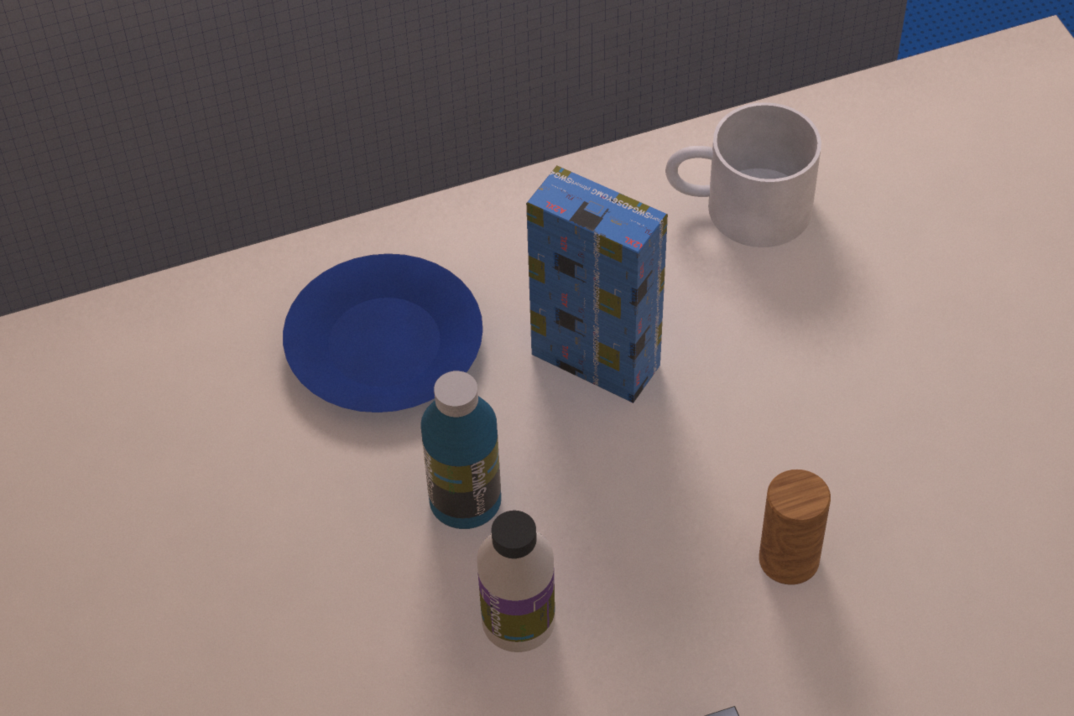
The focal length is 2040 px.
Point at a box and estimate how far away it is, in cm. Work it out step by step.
Pixel: (596, 282)
Edges: (529, 280), (664, 287)
Size in the image = sqrt((664 - 529)^2 + (287 - 280)^2) = 135 px
Real size: about 10.2 cm
Distance from the camera = focal length * real size / size in the image = 2040 * 10.2 / 135 = 154.1 cm
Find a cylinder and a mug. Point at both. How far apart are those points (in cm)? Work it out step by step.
Cylinder: pixel (794, 526), depth: about 140.5 cm
Mug: pixel (759, 154), depth: about 169.0 cm
Difference in the image plane: about 28.5 cm
Depth difference = 169.0 - 140.5 = 28.5 cm
Total distance = sqrt(difference in the image plane^2 + depth difference^2) = sqrt(28.5^2 + 28.5^2) = 40.3 cm
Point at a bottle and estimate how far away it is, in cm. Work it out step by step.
Pixel: (516, 583)
Edges: (479, 582), (554, 579)
Size in the image = sqrt((554 - 479)^2 + (582 - 579)^2) = 75 px
Real size: about 5.1 cm
Distance from the camera = focal length * real size / size in the image = 2040 * 5.1 / 75 = 138.7 cm
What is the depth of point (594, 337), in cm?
152.9
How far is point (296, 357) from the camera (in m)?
1.580
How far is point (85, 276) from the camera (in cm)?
201.2
